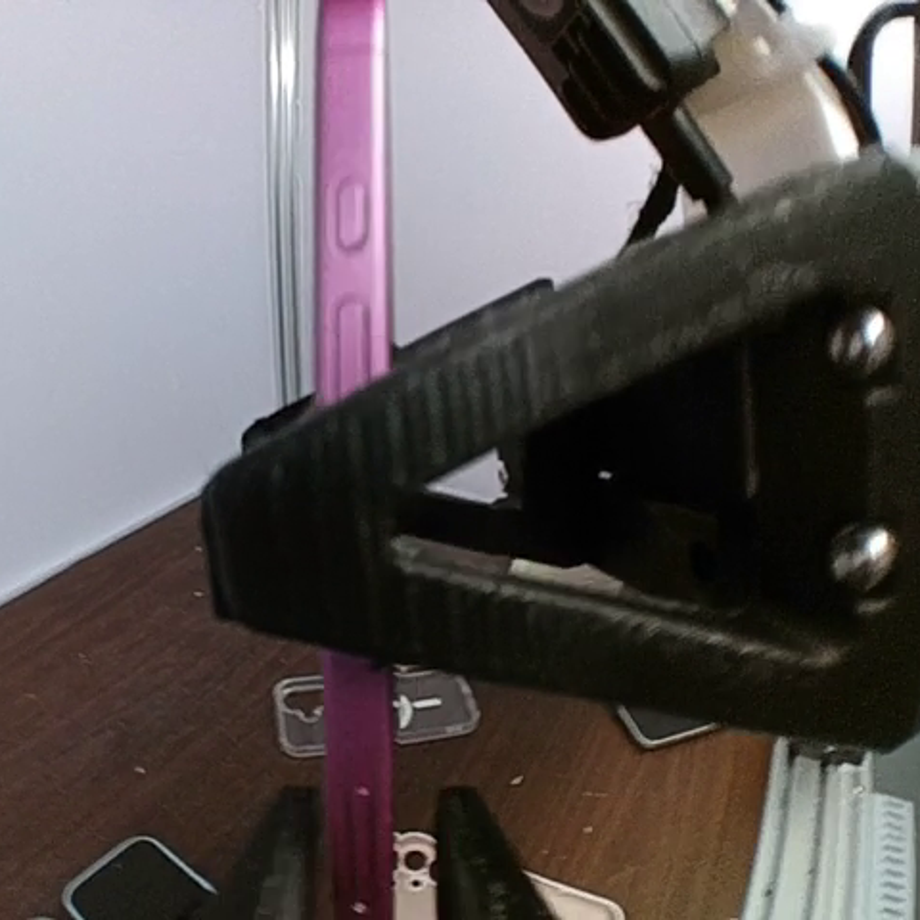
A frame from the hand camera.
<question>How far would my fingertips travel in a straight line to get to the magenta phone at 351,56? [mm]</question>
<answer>105</answer>
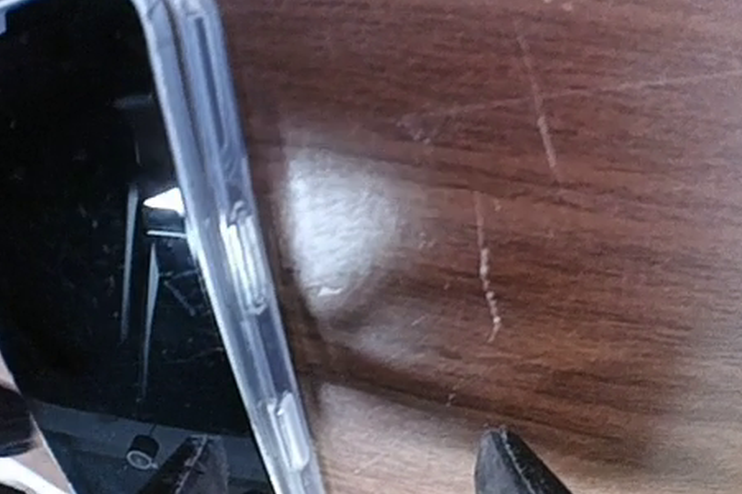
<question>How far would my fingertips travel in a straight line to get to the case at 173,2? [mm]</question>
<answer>87</answer>
